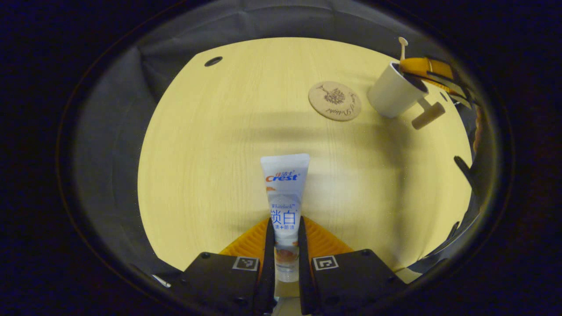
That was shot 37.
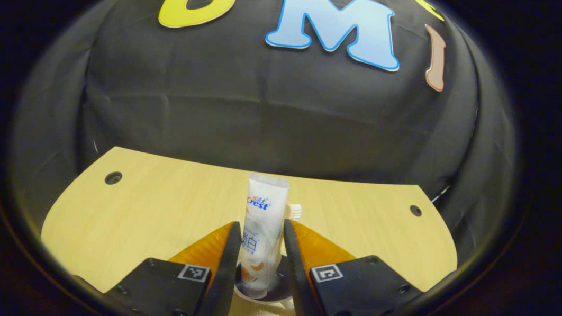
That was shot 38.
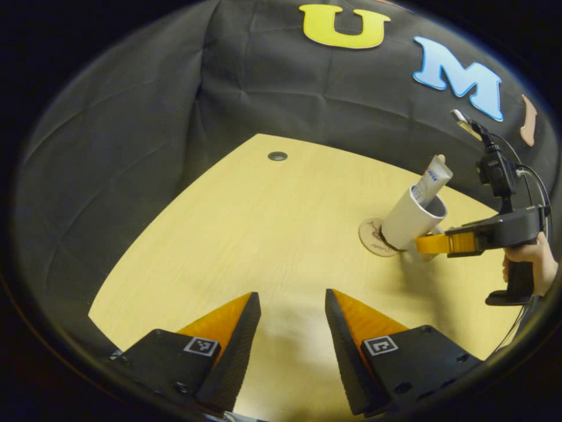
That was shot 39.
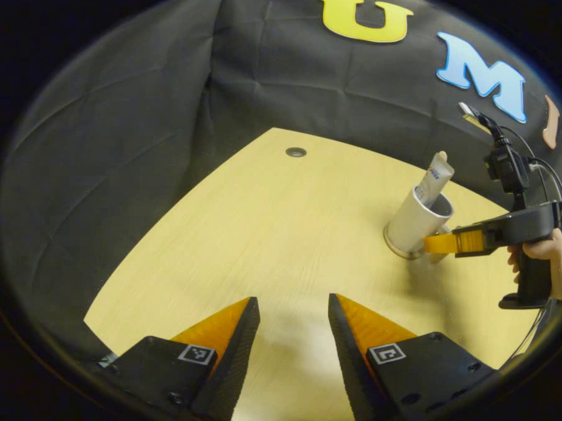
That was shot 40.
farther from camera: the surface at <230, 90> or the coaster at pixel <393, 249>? The surface at <230, 90>.
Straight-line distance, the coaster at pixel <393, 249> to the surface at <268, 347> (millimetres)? Roughly 295 mm.
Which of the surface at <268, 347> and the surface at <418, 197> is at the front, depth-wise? The surface at <268, 347>.
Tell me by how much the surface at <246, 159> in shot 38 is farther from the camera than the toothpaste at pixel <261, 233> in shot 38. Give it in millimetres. Roughly 389 mm.
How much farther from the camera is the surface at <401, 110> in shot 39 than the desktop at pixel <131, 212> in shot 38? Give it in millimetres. 234 mm.
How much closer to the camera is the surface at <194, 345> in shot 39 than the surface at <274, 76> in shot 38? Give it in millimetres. 327 mm.
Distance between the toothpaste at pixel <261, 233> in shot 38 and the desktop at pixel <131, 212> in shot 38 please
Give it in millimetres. Roughly 313 mm.
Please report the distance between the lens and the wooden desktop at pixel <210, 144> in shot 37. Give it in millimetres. Roughly 196 mm.
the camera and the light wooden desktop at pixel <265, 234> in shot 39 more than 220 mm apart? Yes.
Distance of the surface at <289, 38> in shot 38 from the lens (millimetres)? Roughly 340 mm.
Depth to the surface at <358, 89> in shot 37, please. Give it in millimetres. Roughly 201 mm.
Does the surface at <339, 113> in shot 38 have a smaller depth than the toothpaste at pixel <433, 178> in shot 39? No.
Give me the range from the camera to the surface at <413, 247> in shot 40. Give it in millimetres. Roughly 305 mm.
